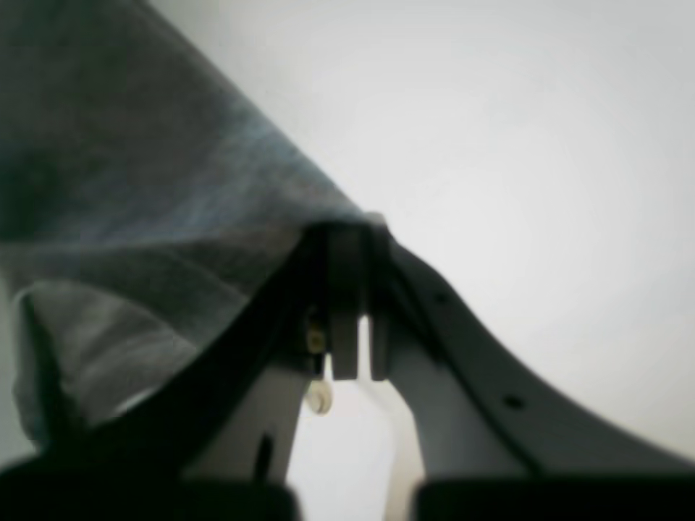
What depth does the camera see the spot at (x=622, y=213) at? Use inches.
I'd estimate 8.0 inches.
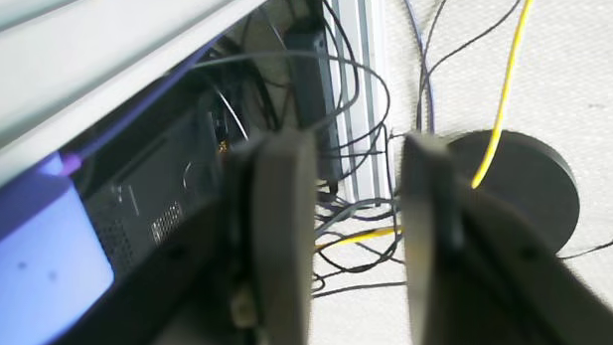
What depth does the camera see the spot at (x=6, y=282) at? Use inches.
I'd estimate 5.9 inches.
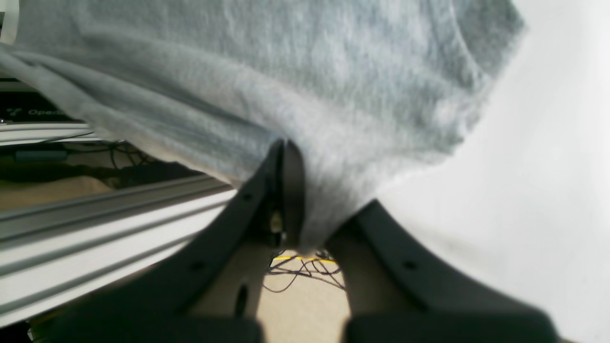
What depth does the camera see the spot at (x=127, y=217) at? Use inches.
I'd estimate 8.9 inches.
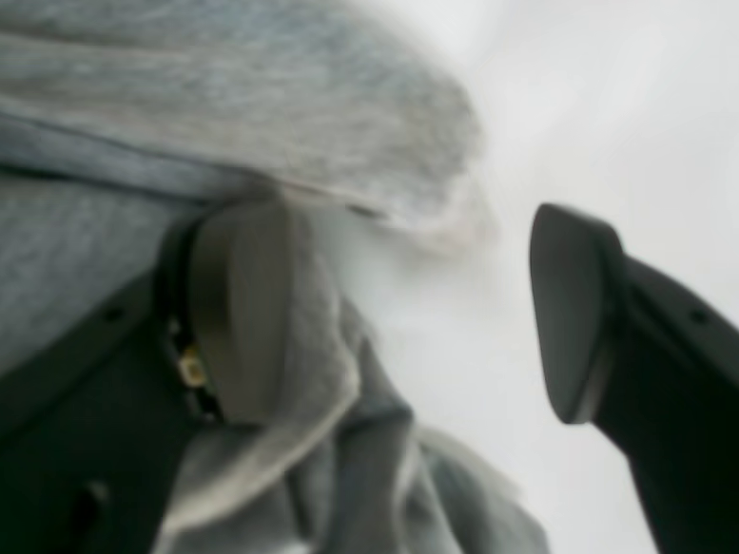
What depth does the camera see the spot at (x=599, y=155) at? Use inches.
I'd estimate 6.2 inches.
